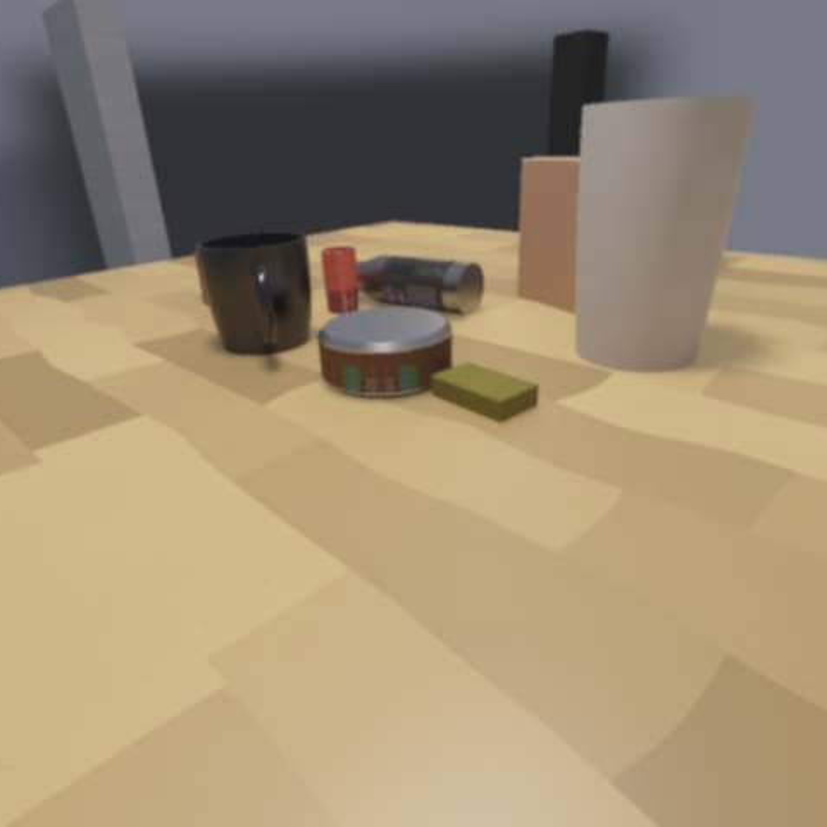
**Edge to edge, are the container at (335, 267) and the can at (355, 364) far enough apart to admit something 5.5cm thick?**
yes

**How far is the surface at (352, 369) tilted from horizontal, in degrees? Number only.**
90

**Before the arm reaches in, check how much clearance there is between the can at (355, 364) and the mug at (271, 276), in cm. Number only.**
3.2

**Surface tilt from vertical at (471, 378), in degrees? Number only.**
89

